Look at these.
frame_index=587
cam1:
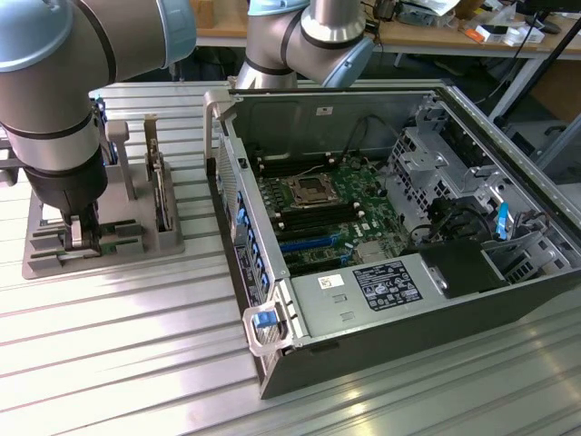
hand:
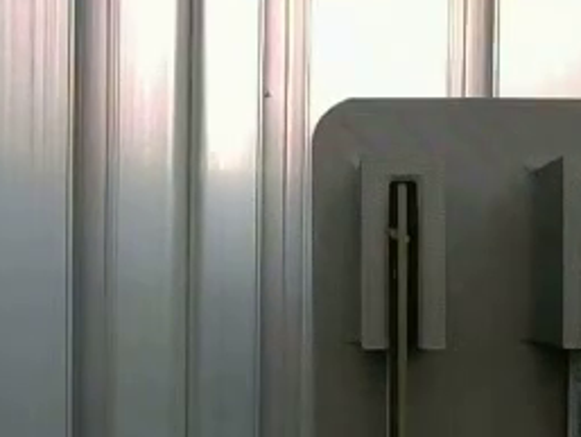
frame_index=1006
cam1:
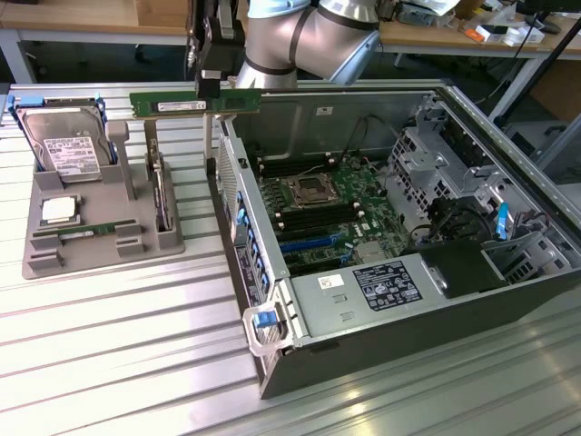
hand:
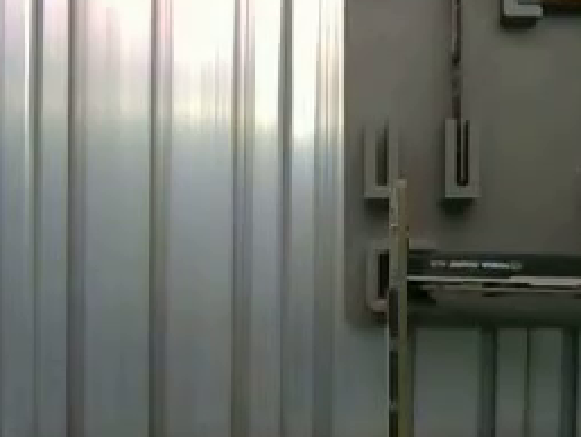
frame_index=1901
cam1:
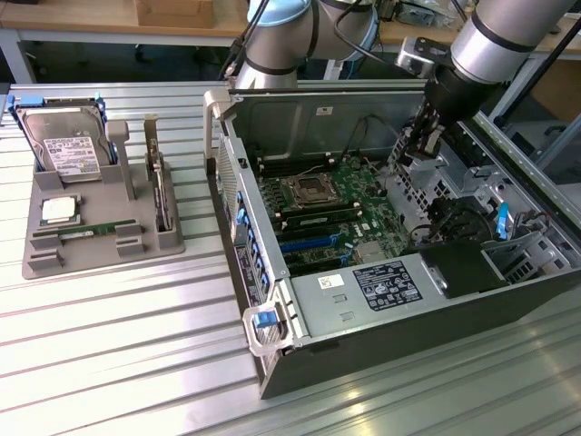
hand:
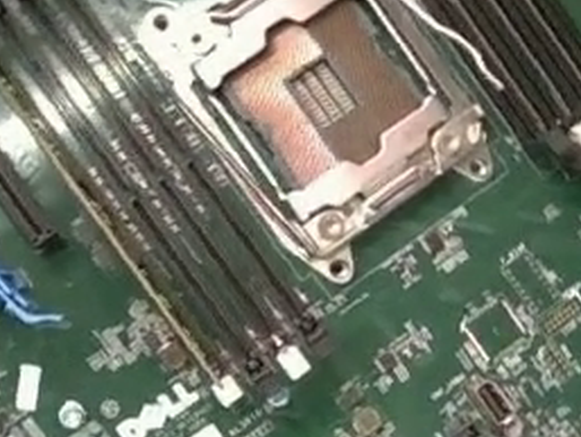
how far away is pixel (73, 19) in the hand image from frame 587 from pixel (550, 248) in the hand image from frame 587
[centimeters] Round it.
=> Approx. 11 cm
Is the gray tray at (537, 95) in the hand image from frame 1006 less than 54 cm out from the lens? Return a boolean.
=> True
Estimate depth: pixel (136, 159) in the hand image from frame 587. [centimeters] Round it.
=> Approx. 19 cm
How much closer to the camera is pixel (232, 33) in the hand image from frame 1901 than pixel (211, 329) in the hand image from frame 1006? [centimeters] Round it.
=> 14 cm
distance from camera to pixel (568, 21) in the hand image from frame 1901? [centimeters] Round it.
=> Approx. 29 cm
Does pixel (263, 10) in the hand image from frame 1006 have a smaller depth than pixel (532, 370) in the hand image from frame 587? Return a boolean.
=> False
